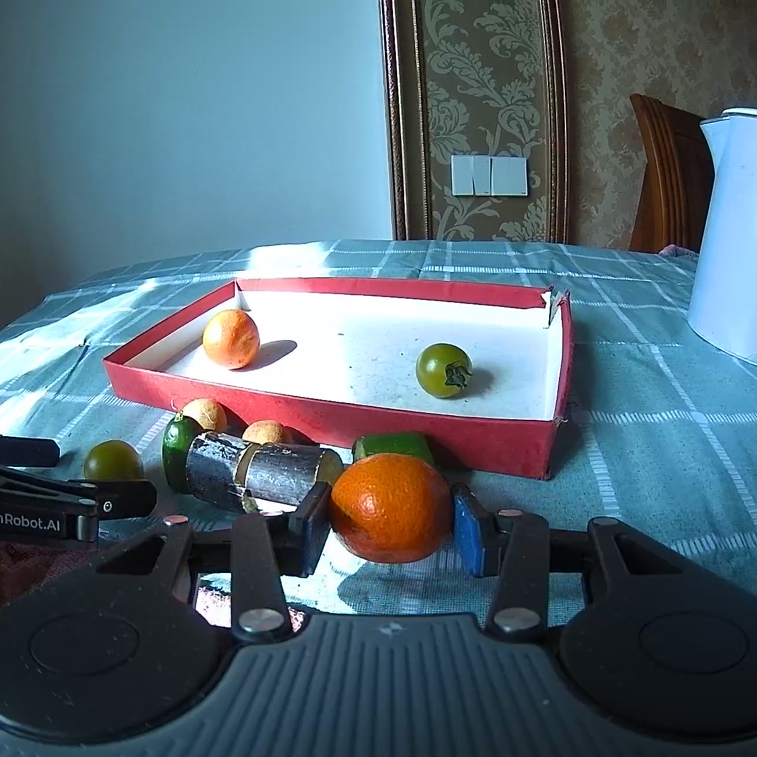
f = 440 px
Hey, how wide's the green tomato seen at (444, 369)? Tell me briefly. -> About 1.3 in across.
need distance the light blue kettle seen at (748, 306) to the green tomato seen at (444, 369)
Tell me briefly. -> Looks like 11.6 in.
